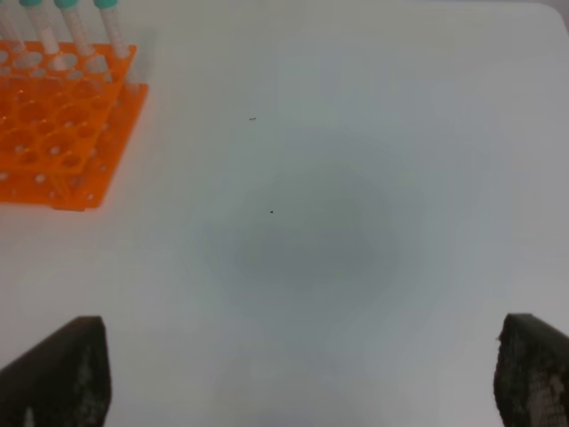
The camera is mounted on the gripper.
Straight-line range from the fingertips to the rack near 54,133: 37.4 centimetres.
